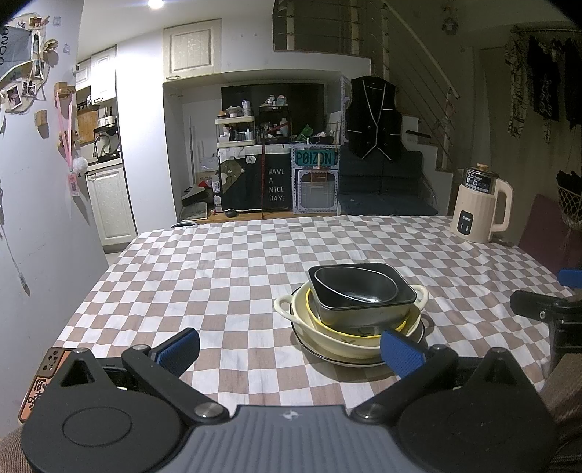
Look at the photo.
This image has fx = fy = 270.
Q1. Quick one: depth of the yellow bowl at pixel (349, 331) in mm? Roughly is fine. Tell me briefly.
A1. Its depth is about 318 mm.

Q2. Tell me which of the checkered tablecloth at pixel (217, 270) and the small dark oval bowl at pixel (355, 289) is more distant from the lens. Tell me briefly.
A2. That would be the checkered tablecloth.

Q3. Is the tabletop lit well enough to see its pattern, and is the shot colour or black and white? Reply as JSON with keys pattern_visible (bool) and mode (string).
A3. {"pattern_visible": true, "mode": "colour"}

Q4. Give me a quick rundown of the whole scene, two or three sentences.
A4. A table with a beige and white checkered covering has a stack of nested bowls near its middle and a cream jug-like container with a handle toward the right. Dark gripper parts with blue pads fill the bottom of the frame. Behind the table is a cluttered room with white cabinets, shelves and dark clothing hanging up.

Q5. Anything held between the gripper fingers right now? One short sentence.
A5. No, the gripper doesn't appear to be holding anything.

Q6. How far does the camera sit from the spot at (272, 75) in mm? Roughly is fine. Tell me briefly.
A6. I'd say 2008 mm.

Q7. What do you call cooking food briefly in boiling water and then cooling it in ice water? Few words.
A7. Blanching

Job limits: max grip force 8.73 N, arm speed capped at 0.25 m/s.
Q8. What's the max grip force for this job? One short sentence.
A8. The max grip force is 8.73 N.

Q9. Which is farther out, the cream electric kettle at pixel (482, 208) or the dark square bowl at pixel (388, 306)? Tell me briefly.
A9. The cream electric kettle is the more distant one.

